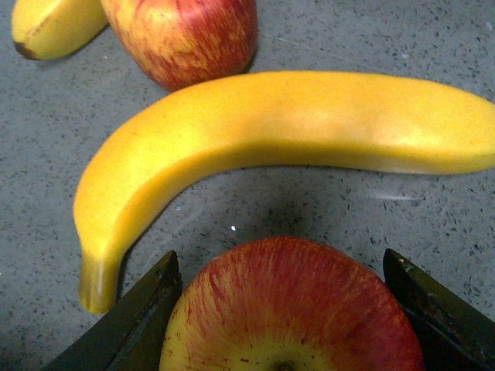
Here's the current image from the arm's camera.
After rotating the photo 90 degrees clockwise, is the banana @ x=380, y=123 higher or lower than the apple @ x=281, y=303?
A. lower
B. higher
A
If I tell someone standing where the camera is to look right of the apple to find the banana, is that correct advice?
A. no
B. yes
B
